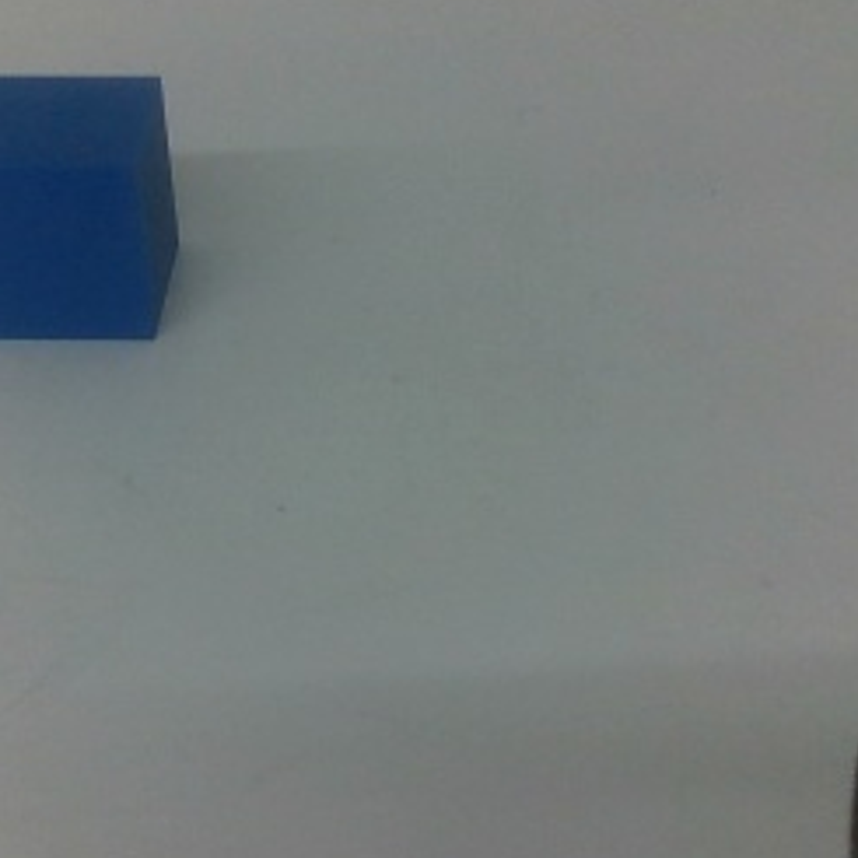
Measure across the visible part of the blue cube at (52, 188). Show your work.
Real span: about 6.5 cm
Opposite edges: (52, 78), (52, 337)
Span in the image = 337 - 78 = 259 px
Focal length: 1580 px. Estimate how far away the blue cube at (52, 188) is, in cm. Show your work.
Depth = focal length * real span / span in the image = 1580 * 6.5 / 259 = 39.7 cm
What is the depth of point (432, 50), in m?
0.540
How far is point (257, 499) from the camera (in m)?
0.348
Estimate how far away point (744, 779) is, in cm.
27.9
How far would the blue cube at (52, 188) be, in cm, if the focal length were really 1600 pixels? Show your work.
Depth = focal length * real span / span in the image = 1600 * 6.5 / 259 = 40.2 cm
